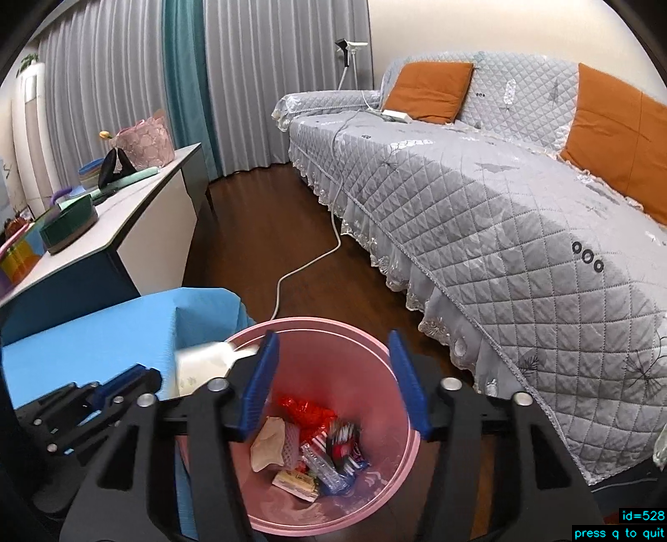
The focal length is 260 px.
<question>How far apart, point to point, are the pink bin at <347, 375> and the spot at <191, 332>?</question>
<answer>around 8.8 inches</answer>
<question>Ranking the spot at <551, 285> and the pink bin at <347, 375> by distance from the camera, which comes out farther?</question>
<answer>the pink bin at <347, 375></answer>
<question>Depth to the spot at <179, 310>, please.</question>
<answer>around 11.8 inches</answer>
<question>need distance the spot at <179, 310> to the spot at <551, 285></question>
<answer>around 19.0 inches</answer>
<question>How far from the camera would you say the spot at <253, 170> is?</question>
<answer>around 79.4 inches</answer>
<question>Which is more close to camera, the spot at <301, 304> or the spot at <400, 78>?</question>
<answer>the spot at <301, 304></answer>
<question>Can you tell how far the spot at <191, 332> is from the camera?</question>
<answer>around 12.0 inches</answer>
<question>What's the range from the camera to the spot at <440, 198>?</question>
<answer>around 15.8 inches</answer>
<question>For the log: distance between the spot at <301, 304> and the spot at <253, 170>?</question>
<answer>around 67.6 inches</answer>
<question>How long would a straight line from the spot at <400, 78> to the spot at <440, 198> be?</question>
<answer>around 48.0 inches</answer>
